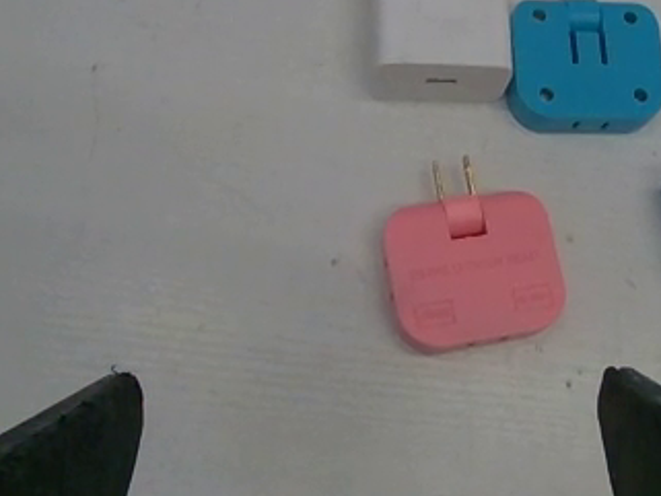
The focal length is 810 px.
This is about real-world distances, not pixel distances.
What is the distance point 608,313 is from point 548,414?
0.155ft

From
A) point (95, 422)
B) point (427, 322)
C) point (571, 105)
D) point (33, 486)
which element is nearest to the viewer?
point (33, 486)

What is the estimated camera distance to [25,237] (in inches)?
12.34

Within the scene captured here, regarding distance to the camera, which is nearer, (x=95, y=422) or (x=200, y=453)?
(x=95, y=422)

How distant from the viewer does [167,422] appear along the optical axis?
29.6cm

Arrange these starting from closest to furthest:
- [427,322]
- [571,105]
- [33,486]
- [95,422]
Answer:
[33,486]
[95,422]
[427,322]
[571,105]

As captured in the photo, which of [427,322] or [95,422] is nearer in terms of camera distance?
[95,422]

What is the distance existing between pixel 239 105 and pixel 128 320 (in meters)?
0.095

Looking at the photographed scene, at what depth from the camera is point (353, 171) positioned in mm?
322

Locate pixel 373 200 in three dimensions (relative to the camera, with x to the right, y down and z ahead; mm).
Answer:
(18, -19, 319)

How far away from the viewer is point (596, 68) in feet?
1.047

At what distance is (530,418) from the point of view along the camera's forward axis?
0.976 ft

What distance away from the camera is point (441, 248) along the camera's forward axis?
0.298 metres

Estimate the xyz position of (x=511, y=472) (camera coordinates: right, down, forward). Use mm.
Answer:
(67, 84, 292)

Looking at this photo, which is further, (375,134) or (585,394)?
(375,134)

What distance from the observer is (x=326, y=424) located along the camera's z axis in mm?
296

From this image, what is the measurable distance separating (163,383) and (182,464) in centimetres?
3.0

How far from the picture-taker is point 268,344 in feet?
0.996

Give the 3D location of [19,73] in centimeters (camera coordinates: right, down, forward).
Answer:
(-12.2, -6.9, 33.1)

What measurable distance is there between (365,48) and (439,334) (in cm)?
12.6

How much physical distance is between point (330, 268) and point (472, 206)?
59mm

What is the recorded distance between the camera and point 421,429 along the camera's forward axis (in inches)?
11.66
